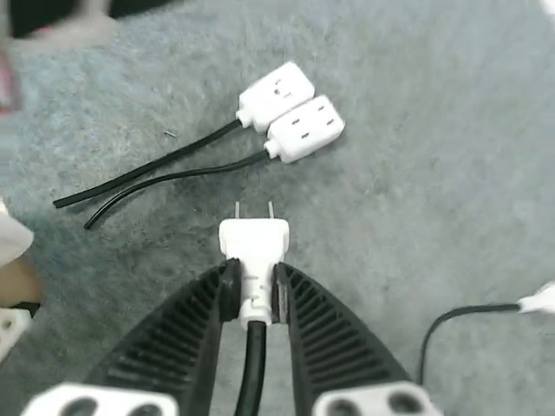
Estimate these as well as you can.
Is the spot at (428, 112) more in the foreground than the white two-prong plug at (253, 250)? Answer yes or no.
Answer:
No.
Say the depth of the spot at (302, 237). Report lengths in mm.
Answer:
~272 mm.
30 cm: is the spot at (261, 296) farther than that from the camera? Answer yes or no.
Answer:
No.
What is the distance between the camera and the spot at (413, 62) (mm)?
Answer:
~336 mm.
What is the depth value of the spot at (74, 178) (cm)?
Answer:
~25.0 cm.
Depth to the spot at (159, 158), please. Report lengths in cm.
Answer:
~26.6 cm.
